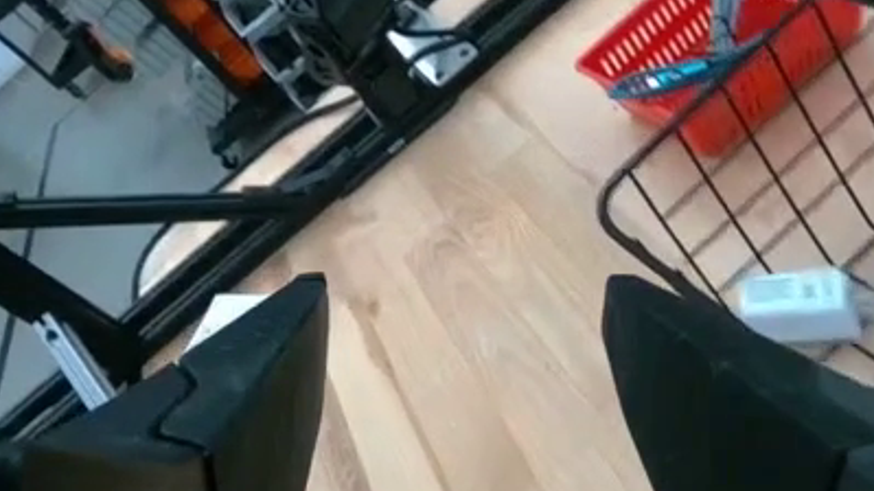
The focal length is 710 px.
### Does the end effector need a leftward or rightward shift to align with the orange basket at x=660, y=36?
Easy: right.

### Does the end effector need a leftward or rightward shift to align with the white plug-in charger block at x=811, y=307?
Easy: right.

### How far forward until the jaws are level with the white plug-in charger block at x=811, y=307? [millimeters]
188 mm or so.

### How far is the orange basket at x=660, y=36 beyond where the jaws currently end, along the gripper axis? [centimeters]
Roughly 41.2 cm ahead of the tips.

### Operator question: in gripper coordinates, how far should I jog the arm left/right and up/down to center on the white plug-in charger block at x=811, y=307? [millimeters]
Go 179 mm right and 112 mm down.

